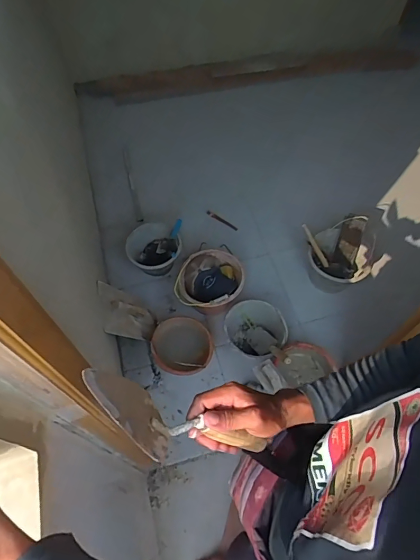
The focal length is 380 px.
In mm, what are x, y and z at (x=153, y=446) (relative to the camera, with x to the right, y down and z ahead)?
(-63, 186, 430)

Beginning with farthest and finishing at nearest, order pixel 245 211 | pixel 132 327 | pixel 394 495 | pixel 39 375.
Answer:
pixel 245 211 → pixel 132 327 → pixel 39 375 → pixel 394 495

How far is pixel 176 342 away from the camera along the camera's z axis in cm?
147.1

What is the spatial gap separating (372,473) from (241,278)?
128.5 cm

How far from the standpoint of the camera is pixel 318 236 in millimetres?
1651

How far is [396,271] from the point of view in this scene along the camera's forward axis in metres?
1.74

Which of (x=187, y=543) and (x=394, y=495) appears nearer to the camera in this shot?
(x=394, y=495)

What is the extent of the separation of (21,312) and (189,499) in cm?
123.0

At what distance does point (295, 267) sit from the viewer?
1.80 meters

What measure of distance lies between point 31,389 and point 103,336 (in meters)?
0.90

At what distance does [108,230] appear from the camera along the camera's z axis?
2.03 meters

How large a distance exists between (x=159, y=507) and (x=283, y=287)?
103.7 cm

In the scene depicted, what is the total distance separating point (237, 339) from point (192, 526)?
684 millimetres

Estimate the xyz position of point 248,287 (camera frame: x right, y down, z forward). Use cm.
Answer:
(18.5, 3.7, 183.2)

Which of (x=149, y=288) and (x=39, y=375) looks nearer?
(x=39, y=375)

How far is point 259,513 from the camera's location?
0.59m

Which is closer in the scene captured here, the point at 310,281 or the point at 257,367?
the point at 257,367

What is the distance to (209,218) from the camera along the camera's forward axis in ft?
6.46

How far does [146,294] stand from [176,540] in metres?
0.93

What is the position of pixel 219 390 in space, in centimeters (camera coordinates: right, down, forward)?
(1.3, 14.2, 49.5)

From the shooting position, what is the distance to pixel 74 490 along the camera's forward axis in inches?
49.62

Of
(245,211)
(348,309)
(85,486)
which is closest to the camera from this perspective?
(85,486)

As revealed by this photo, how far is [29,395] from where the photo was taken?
48.8cm
